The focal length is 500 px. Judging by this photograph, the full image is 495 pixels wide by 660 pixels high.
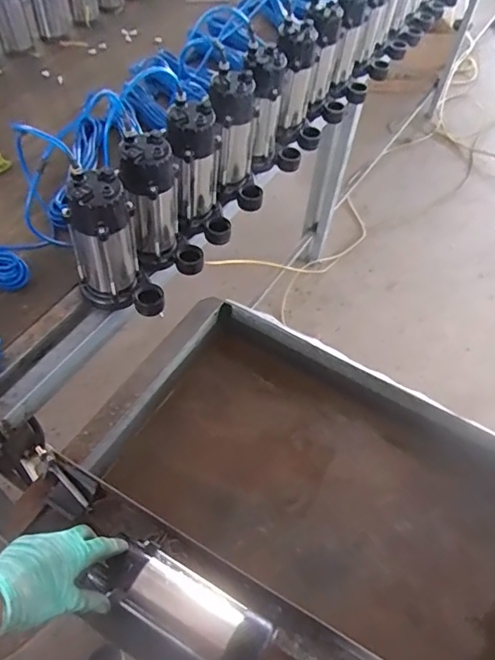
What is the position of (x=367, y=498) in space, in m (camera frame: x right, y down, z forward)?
(0.232, 0.330, 0.930)

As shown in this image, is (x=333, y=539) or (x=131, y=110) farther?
(x=131, y=110)

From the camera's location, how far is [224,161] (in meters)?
1.124

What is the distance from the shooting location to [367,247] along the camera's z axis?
2.419m

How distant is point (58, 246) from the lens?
1049 millimetres

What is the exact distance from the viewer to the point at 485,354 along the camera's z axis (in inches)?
81.61

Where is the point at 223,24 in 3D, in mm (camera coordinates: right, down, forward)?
(-59, -714, 1283)

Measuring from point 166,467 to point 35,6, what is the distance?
4.640 feet

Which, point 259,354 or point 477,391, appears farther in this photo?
point 477,391

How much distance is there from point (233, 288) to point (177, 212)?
1.074 metres

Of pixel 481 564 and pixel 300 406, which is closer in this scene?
pixel 481 564

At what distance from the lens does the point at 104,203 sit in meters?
0.802

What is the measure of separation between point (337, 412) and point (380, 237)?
1.623 m

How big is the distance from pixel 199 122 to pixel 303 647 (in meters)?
0.877

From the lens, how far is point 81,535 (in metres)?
0.552

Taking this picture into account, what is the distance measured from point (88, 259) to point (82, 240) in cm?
4.8

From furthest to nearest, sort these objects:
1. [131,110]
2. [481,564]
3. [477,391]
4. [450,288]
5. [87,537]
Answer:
[450,288] → [477,391] → [131,110] → [481,564] → [87,537]

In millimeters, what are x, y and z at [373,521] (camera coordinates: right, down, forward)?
(239, 364, 901)

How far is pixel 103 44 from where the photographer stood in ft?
5.652

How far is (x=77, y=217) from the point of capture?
0.809 m

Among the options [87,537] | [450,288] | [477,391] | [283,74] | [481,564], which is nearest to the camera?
[87,537]

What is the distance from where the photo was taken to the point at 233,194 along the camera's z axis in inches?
47.10

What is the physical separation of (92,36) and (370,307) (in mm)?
1422
